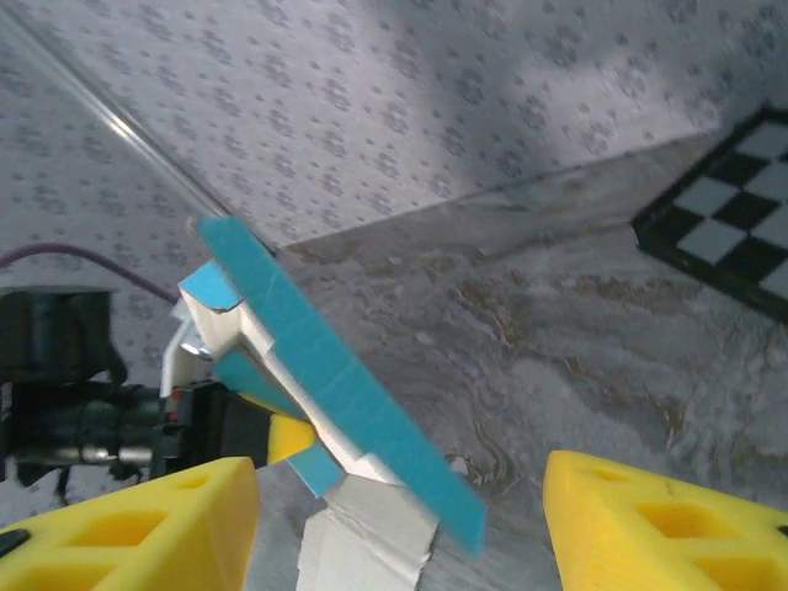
Q1. Measure the sideways offset of the box near (321, 357) from the jaws. (Unit: cm)
A1. left by 2.3

